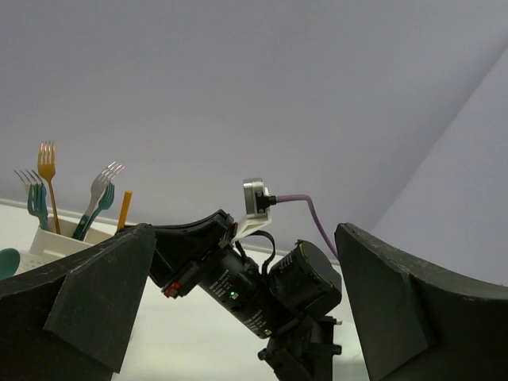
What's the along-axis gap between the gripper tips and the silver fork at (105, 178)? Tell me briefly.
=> 23.8 cm more.
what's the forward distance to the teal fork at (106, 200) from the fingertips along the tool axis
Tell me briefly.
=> 22.1 cm ahead.
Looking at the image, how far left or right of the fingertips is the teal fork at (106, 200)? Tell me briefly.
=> My estimate is 23.0 cm left.
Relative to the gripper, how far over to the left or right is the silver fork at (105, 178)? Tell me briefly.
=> Approximately 22.5 cm left.
